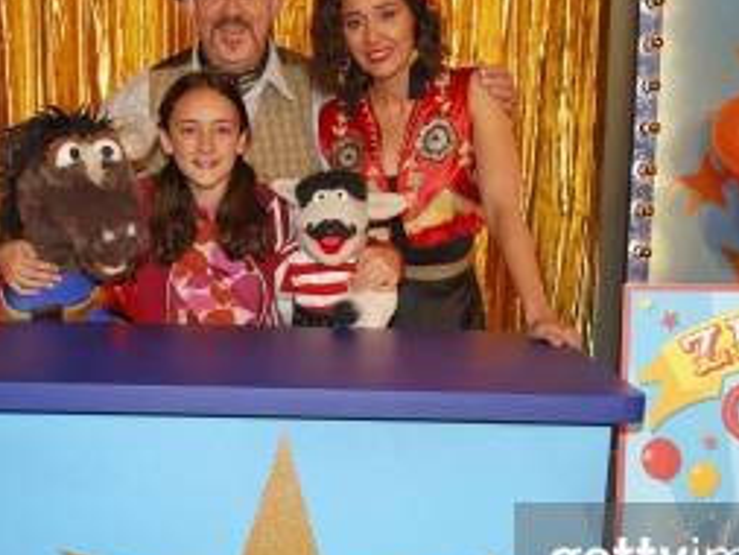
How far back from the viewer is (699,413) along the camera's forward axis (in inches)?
63.4

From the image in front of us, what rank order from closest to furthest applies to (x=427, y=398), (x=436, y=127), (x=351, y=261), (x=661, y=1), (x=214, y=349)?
1. (x=427, y=398)
2. (x=214, y=349)
3. (x=351, y=261)
4. (x=436, y=127)
5. (x=661, y=1)

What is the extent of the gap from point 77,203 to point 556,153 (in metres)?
3.18

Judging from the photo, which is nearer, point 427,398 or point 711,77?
point 427,398

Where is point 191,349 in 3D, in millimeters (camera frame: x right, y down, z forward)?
(-227, 92, 1626)

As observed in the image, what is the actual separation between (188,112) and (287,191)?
282 mm

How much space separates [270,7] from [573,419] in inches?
70.2

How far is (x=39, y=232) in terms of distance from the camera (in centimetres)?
211

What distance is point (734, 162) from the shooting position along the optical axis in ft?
13.1

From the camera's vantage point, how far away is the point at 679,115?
4.22 m

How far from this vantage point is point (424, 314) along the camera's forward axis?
259 cm

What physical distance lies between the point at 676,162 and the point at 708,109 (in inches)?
7.7

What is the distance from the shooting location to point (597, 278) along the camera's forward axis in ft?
15.9

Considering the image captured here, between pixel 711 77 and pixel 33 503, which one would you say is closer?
pixel 33 503

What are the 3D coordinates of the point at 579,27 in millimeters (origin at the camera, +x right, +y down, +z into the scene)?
(794, -937, 4942)

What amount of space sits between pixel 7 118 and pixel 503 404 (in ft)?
12.6

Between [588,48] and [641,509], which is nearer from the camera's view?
[641,509]

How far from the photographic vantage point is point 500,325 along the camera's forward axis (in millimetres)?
5057

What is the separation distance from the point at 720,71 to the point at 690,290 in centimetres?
281

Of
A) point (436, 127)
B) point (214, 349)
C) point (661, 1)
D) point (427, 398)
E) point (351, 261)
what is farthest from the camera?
point (661, 1)

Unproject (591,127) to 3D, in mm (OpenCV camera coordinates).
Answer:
(849, -570, 4969)

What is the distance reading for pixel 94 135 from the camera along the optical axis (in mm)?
2084

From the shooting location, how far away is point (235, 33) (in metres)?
2.86
